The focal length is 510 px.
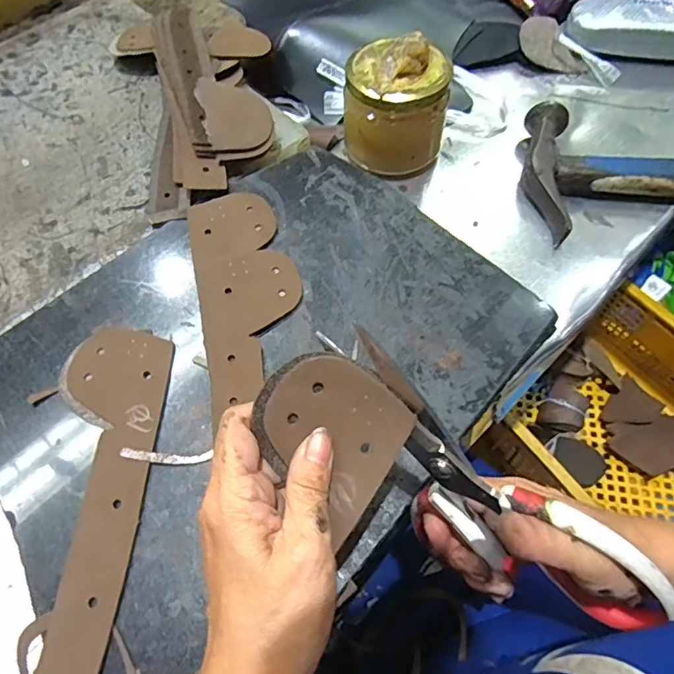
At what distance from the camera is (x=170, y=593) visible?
10.77 inches

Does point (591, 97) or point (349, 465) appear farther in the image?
point (591, 97)

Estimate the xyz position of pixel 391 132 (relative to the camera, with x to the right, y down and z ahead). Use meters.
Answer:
(0.044, -0.166, 0.417)

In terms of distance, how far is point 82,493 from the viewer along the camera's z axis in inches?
11.41

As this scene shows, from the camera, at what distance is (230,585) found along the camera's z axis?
0.198 meters

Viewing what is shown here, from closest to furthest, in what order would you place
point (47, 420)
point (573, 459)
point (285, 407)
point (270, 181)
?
point (285, 407) < point (47, 420) < point (270, 181) < point (573, 459)

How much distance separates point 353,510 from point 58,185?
1.153 ft

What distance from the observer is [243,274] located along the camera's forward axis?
350mm

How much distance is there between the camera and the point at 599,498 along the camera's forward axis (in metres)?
0.898

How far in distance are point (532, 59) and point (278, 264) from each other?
0.365 meters

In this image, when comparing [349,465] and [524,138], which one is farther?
[524,138]

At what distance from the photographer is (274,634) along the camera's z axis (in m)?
0.190

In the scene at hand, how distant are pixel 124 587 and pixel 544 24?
609 mm

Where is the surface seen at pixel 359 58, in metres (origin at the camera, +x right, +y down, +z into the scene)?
(0.017, -0.220, 0.406)

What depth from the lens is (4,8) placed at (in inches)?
22.06

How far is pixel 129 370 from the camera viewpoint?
32.1 cm

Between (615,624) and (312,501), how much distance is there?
0.173 metres

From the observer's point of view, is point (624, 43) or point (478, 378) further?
point (624, 43)

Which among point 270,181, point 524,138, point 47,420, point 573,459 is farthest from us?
point 573,459

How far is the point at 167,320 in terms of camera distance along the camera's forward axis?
1.121 feet

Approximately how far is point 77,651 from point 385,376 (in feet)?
0.686

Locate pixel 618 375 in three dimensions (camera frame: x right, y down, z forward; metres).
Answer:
(0.541, 0.074, 1.004)

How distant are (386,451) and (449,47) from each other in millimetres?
454
